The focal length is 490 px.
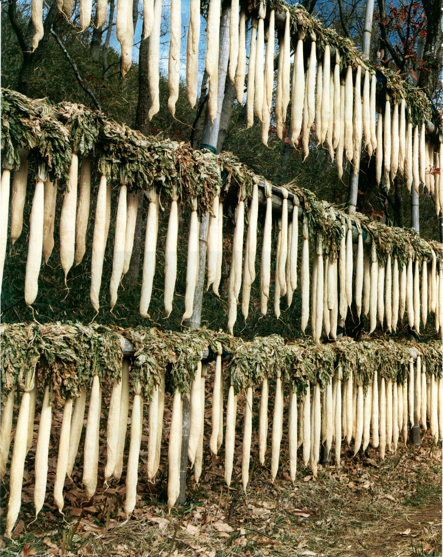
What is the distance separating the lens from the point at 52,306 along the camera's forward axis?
5.01 meters

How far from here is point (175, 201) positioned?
233 centimetres

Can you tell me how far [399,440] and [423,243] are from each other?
6.73 ft

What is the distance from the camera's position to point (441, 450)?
4695 mm

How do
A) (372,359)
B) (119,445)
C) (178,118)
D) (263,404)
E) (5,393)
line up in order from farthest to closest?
(178,118), (372,359), (263,404), (119,445), (5,393)

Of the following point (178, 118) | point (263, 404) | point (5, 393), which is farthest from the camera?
point (178, 118)

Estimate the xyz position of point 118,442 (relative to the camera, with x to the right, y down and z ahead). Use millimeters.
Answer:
(-463, 737, 2188)

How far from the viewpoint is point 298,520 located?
293cm

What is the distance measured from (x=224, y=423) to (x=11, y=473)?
337cm

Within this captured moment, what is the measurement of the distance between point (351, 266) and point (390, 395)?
1.10m

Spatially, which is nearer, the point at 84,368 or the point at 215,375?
the point at 84,368

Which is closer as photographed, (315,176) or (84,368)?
(84,368)

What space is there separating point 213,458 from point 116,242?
85.9 inches

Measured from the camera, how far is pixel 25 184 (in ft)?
6.43

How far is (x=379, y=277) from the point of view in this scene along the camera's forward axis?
3.60m

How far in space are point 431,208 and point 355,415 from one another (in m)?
8.08

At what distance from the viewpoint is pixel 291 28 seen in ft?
10.1

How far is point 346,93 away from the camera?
11.5ft

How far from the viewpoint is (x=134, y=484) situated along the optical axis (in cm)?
222

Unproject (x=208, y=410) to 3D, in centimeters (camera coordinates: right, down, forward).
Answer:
(-14, 144, 532)

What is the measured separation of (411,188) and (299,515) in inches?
137

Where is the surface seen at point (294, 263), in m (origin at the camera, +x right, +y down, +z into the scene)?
(0.43, -0.09, 2.85)

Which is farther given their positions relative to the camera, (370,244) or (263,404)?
(370,244)
